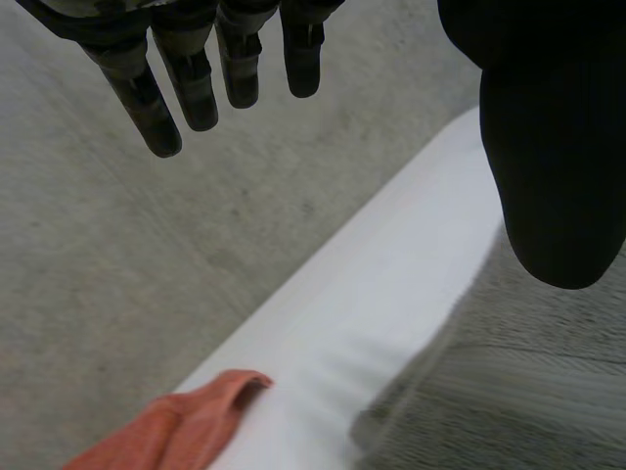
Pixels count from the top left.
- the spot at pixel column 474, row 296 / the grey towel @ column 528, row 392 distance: 4.0 inches
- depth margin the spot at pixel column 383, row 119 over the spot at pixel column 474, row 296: 20.6 inches
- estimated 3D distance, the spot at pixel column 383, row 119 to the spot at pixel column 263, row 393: 24.6 inches
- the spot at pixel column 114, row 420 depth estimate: 22.2 inches
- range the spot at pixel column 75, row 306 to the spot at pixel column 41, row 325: 1.9 inches
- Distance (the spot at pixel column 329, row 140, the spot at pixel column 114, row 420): 23.4 inches
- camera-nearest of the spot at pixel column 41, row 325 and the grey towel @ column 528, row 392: the grey towel @ column 528, row 392
